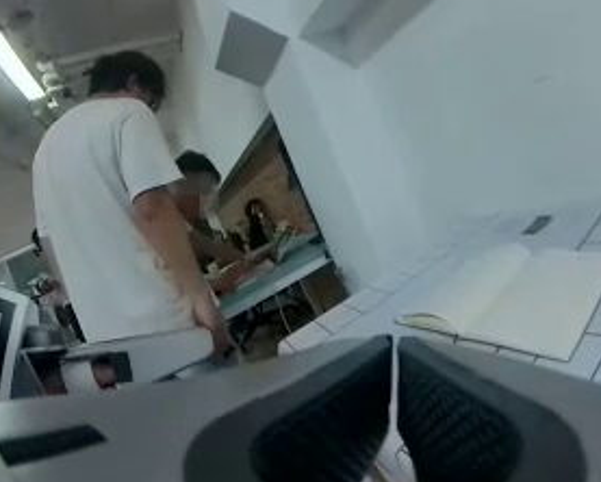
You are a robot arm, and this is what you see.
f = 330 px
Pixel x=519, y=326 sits 34.3 cm from the camera.
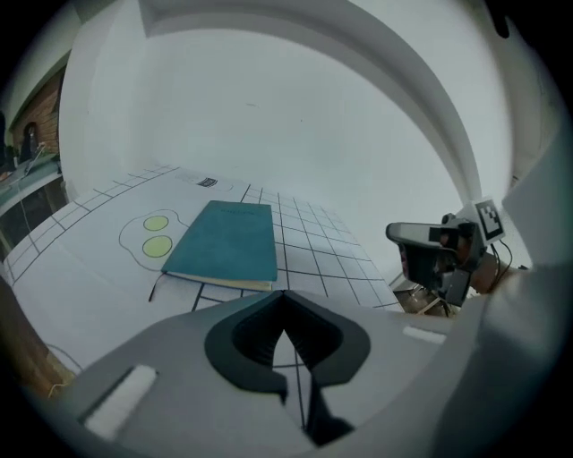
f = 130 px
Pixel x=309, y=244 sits 32.1 cm from the camera.
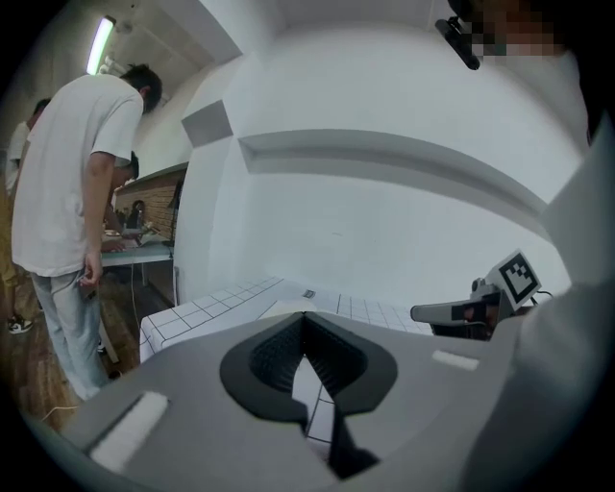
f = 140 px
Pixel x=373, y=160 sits 63.2 cm from the camera.
